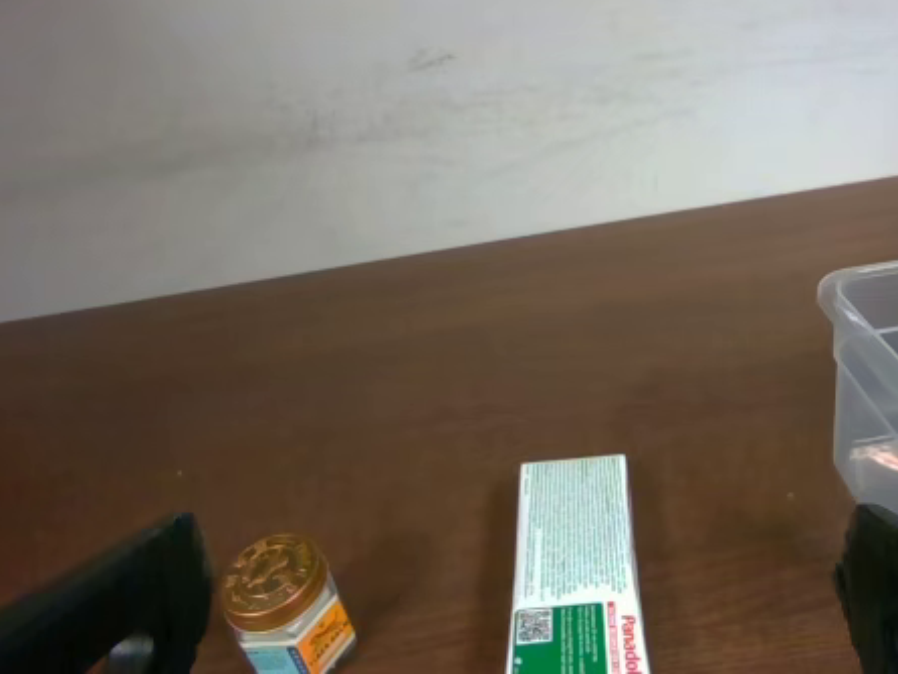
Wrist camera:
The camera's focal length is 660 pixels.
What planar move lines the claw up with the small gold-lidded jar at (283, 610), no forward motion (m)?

0.090 m to the left, 0.130 m down

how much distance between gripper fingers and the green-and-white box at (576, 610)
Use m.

0.169 m

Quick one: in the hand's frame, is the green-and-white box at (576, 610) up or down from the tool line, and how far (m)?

0.135 m down

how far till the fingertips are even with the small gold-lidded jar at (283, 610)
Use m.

0.095 m

